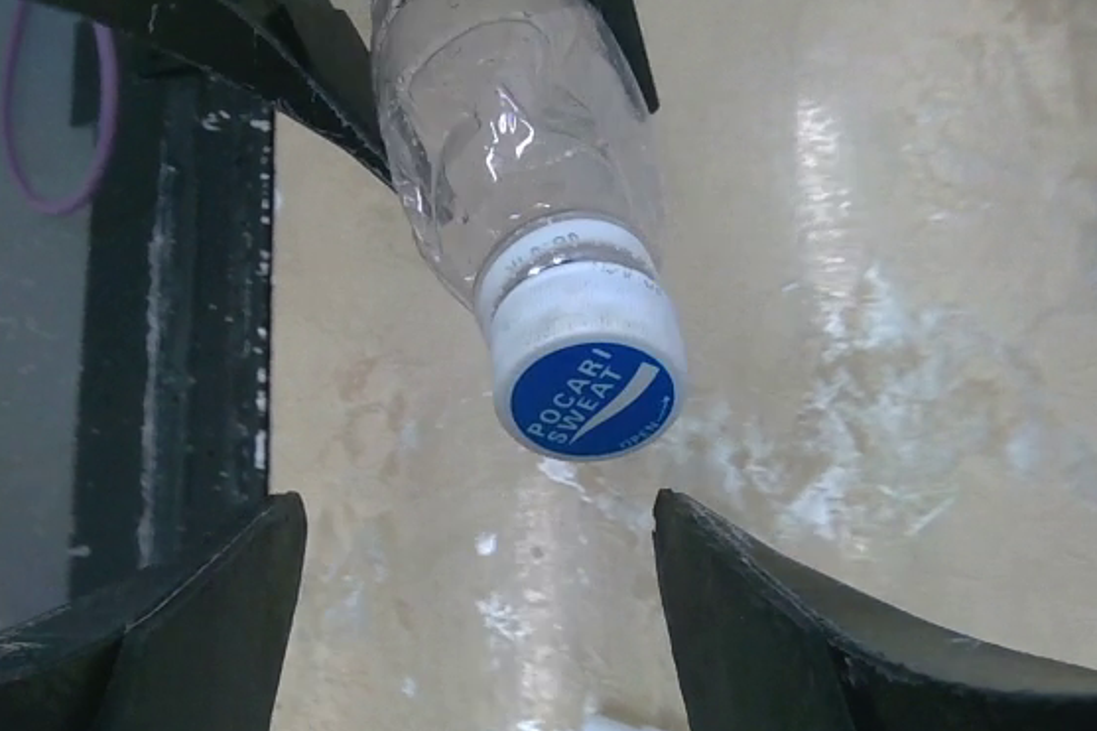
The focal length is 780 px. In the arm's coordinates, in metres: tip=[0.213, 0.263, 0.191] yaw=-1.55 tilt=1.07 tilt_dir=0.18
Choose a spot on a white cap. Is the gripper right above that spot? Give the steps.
White cap: at (587, 351)
Spot straight below the gripper: (601, 534)
Error right in the image ≈ 0.027 m
Error up in the image ≈ 0.019 m
Image right, in the arm's axes = (cos(yaw), sin(yaw)) = (cos(-1.55), sin(-1.55)) = (0.021, -1.000)
Image up, in the arm's axes = (-sin(yaw), cos(yaw)) = (1.000, 0.021)
Move = error right · image right + error up · image up = 0.027 · (0.021, -1.000) + 0.019 · (1.000, 0.021) = (0.020, -0.027) m
Goal = tip + move = (0.213, 0.263) + (0.020, -0.027) = (0.233, 0.236) m
Length of the move = √(0.020² + (-0.027)²) = 0.034 m
Lined up (within 0.02 m)? 0.034 ≥ 0.02, so no
